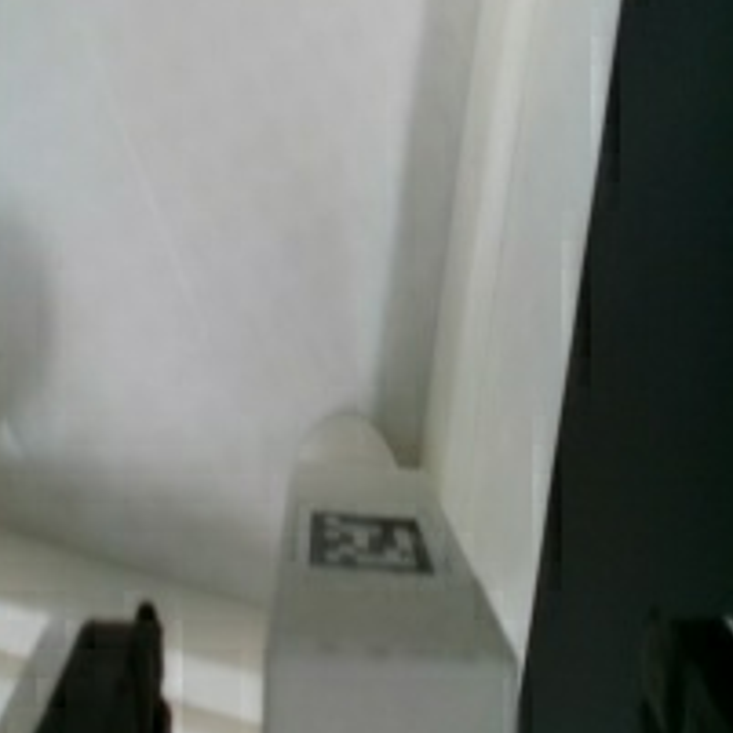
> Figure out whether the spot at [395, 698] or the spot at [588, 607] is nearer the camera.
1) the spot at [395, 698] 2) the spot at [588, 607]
1
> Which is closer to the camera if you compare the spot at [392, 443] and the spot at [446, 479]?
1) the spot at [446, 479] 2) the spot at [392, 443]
1
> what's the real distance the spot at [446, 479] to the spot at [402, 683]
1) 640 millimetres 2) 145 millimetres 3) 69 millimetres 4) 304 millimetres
3
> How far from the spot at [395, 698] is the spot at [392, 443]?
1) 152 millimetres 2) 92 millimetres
2
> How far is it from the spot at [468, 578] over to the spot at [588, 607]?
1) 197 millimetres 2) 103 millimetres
2
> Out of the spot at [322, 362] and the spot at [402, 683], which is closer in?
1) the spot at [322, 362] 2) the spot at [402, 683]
2
